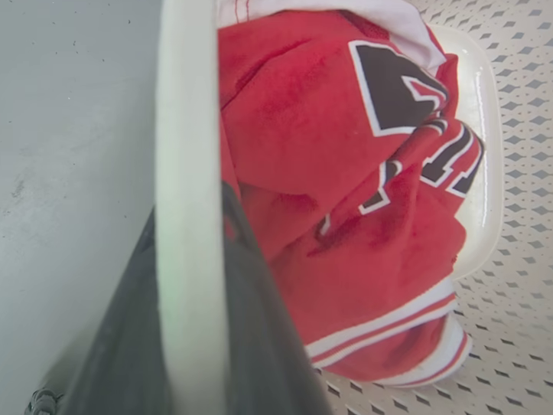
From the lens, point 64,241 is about 386 millimeters away.
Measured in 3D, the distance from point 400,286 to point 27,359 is 407 millimeters.
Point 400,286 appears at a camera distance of 191 millimeters.
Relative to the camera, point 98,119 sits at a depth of 383 millimeters.
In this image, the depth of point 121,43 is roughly 385 millimeters.
